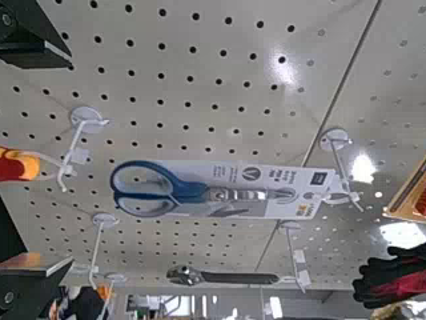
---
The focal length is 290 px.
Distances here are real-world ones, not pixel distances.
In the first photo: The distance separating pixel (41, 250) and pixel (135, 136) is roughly 29.4 cm.
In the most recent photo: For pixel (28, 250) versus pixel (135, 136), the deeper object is pixel (28, 250).
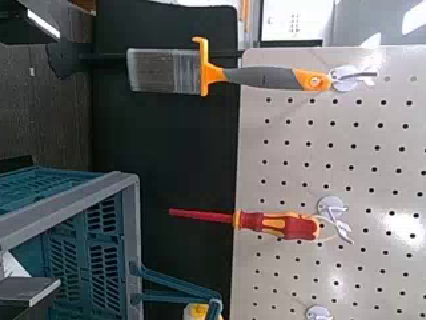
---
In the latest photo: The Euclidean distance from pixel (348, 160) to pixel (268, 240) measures 16.3 cm.
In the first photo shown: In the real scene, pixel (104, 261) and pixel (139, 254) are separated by 6.7 cm, point to point.
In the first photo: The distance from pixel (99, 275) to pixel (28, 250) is 13.0 cm.
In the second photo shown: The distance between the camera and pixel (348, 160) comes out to 39.4 cm.
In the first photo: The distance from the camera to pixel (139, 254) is 48.9 cm.
